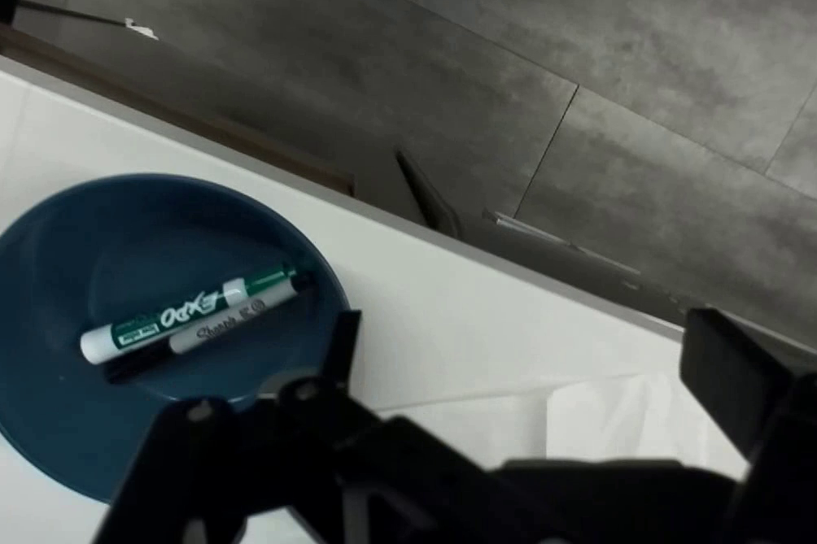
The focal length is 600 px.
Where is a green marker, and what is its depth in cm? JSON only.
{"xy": [119, 337], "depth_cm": 32.2}
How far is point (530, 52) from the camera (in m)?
1.210
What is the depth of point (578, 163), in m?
1.296
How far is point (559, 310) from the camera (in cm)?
36.7
